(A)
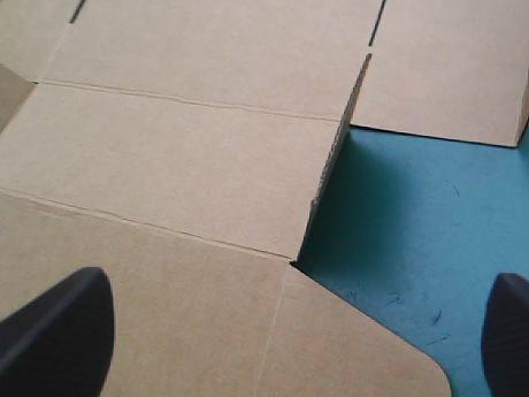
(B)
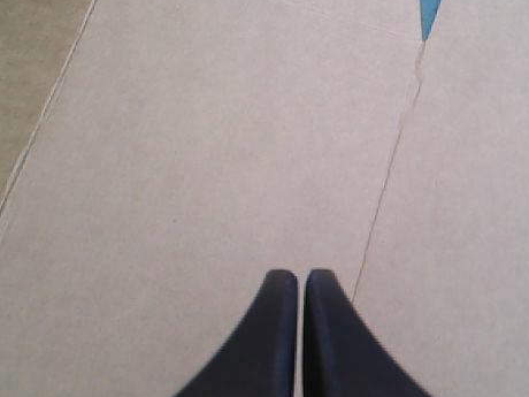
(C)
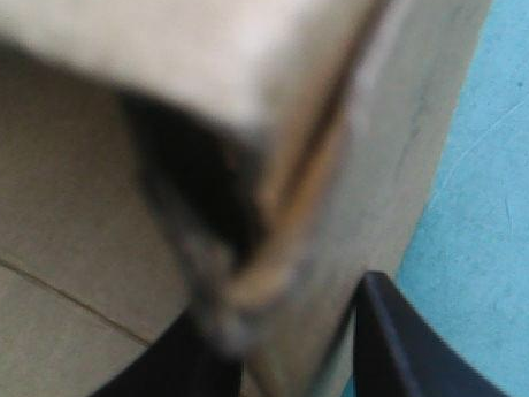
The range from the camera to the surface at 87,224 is 242 mm.
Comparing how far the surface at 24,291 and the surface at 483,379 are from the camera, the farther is the surface at 24,291.
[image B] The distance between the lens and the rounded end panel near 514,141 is 293 mm.
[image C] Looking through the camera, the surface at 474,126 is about 230 mm away.
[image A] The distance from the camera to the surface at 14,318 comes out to 99 mm.
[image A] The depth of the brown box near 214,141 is 395 mm.
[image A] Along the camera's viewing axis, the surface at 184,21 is 452 mm out.
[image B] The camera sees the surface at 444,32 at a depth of 307 mm.
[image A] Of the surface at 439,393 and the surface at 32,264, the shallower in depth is the surface at 439,393.
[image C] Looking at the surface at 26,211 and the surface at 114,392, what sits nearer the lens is the surface at 114,392.
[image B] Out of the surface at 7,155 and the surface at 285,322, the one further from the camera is the surface at 7,155.
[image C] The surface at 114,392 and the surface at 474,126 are 194 mm apart.
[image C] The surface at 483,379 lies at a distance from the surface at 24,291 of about 201 mm.
